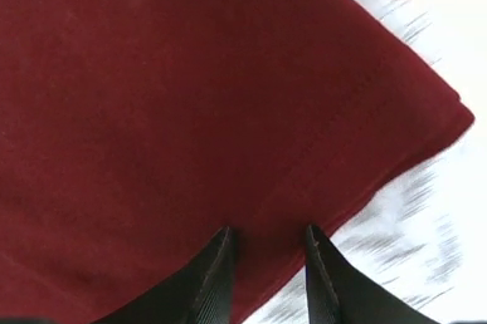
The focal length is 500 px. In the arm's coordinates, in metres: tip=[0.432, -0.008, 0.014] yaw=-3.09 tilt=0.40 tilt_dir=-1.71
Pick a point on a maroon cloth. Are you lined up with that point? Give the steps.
Maroon cloth: pixel (117, 73)
Spot straight below the gripper: (267, 223)
Offset right in the picture ≈ -0.041 m
Offset up in the picture ≈ 0.047 m
Picture right, in the arm's axes = (cos(yaw), sin(yaw)) = (cos(-3.09), sin(-3.09)) = (-0.999, -0.052)
Picture up, in the arm's axes = (-sin(yaw), cos(yaw)) = (0.052, -0.999)
Move = offset right × picture right + offset up × picture up = -0.041 × (-0.999, -0.052) + 0.047 × (0.052, -0.999) = (0.043, -0.045) m
New position = tip + move = (0.432, -0.008) + (0.043, -0.045) = (0.475, -0.053) m
Distance to move = √(0.043² + (-0.045)²) = 0.062 m
Lined up (within 0.02 m)? 0.062 ≥ 0.02, so no
